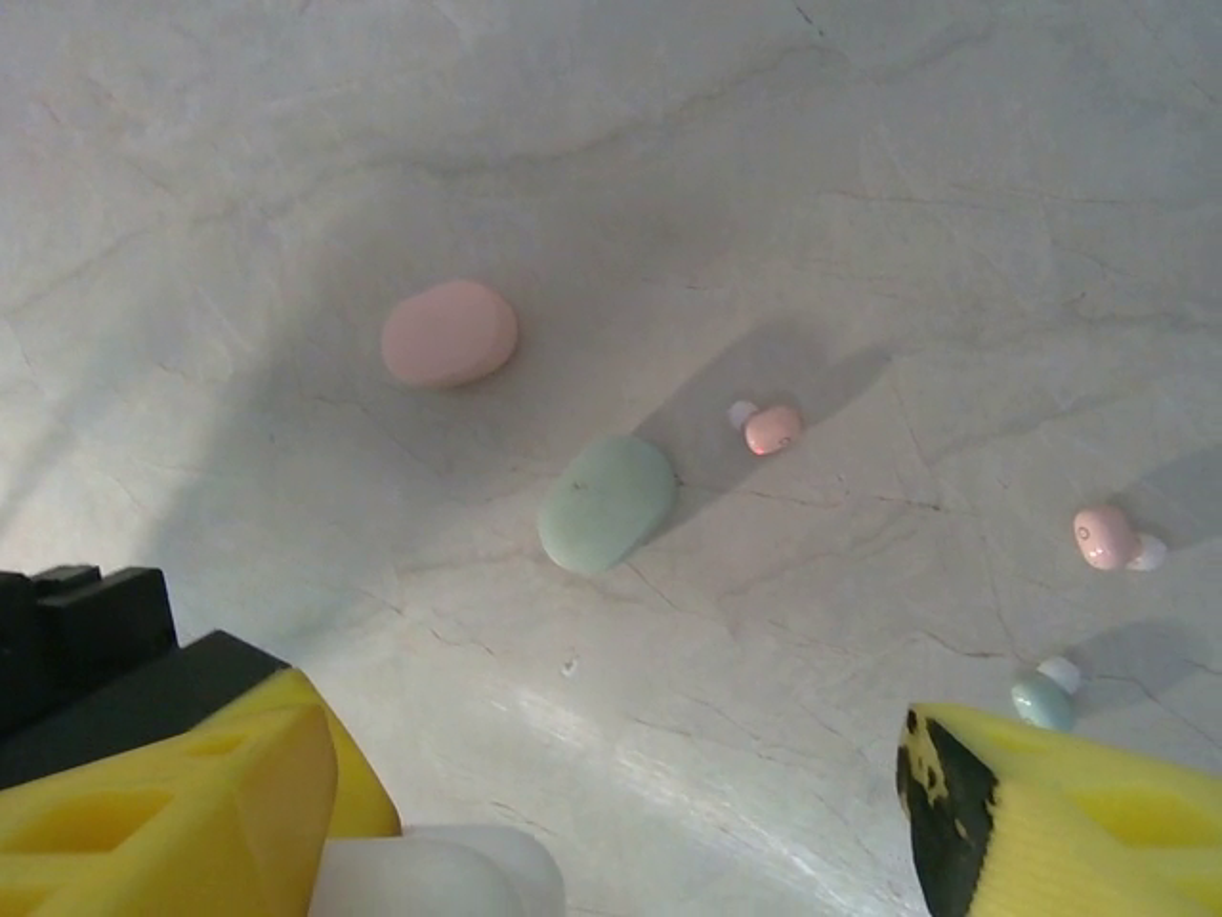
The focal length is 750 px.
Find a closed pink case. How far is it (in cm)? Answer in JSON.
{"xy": [449, 335], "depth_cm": 32.0}
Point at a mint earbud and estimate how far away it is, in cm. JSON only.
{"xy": [1041, 698], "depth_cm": 25.1}
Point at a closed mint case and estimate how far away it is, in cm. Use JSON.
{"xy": [606, 503], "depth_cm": 29.0}
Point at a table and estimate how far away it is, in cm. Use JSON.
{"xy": [764, 153], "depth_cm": 30.1}
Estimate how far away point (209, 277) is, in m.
0.403
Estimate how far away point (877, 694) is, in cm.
27.7
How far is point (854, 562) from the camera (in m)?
0.282
